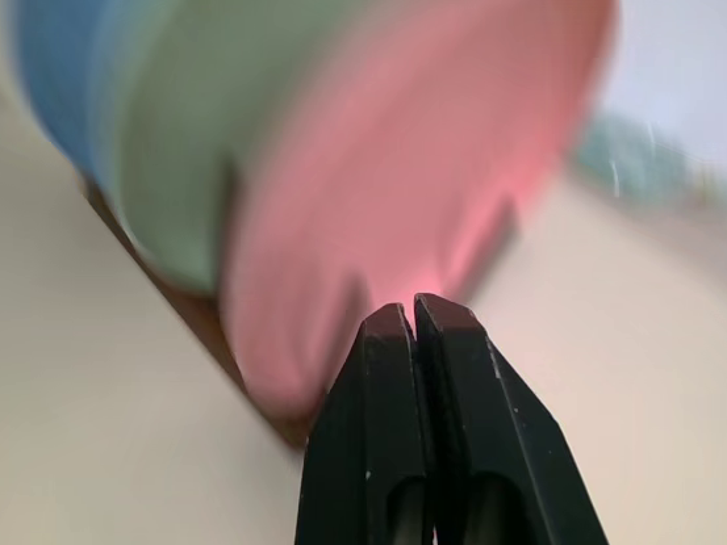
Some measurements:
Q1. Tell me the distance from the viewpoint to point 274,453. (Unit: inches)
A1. Around 8 in.

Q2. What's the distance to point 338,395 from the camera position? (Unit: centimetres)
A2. Around 7 cm.

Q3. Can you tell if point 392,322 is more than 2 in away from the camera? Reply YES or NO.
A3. YES.

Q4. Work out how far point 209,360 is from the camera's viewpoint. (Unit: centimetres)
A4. Around 24 cm.

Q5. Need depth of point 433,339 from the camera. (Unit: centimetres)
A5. Around 8 cm.

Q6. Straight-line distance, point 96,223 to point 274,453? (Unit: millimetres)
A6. Around 164 mm.

